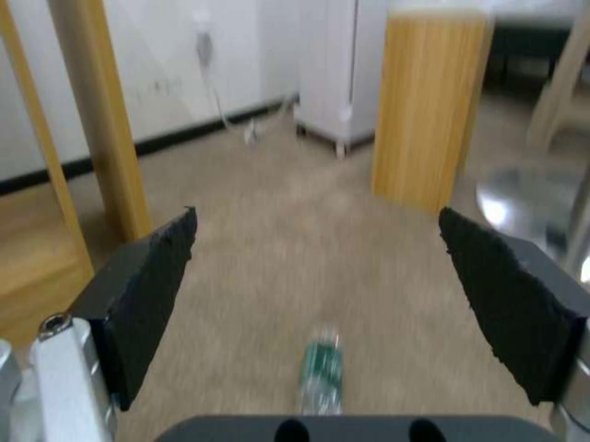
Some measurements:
closer to camera (the spot at (448, 85) vs the spot at (168, 417)):
The spot at (168, 417)
the spot at (470, 21) camera distance:
27.9 in
nearer of the spot at (158, 26) and the spot at (249, 194):
The spot at (249, 194)
shallower of the spot at (453, 30) and the spot at (24, 152):
The spot at (453, 30)
Euclidean distance the spot at (24, 152) to the spot at (470, 21):
53.9 in
straight-line distance the spot at (448, 85) to the spot at (158, 26):
42.3 in
